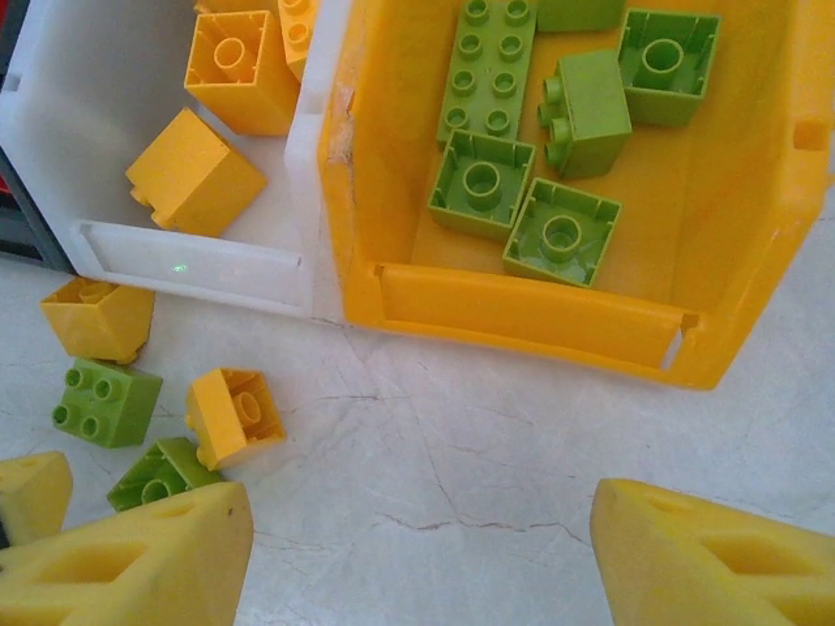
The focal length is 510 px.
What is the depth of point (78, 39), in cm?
18.3
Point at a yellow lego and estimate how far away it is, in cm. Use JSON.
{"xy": [198, 183], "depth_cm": 20.2}
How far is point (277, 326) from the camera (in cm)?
22.3
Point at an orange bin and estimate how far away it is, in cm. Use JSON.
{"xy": [720, 194], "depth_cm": 14.9}
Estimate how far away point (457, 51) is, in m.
0.21
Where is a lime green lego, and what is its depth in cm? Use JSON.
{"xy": [493, 38], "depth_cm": 20.4}
